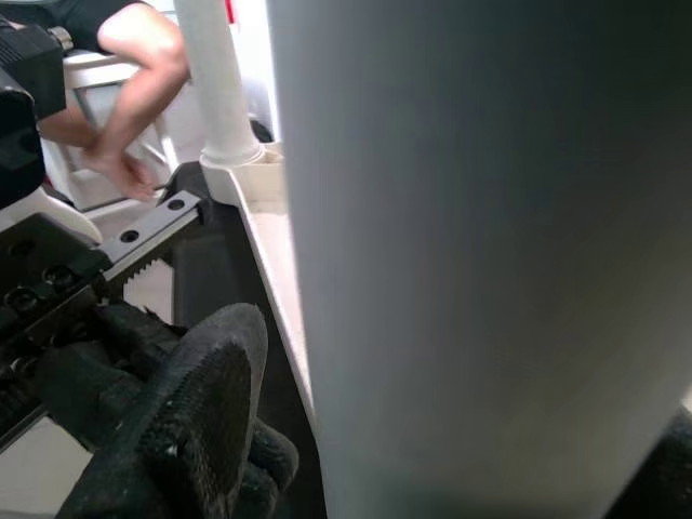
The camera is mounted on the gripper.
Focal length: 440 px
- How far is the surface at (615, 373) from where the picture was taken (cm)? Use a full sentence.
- The z-distance from the camera to the surface at (615, 373) is 6.1 cm.
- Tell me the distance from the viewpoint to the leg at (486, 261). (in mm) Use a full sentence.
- The z-distance from the camera to the leg at (486, 261) is 53 mm.
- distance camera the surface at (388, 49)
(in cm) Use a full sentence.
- Seen from the camera, the surface at (388, 49) lies at a depth of 4.6 cm.
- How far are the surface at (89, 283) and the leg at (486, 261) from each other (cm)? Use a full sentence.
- Between the surface at (89, 283) and the leg at (486, 261), the distance is 13.1 cm.
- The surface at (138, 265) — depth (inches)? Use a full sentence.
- Measured from the camera, the surface at (138, 265) is 6.0 in away.
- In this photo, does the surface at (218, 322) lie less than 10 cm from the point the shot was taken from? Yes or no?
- yes
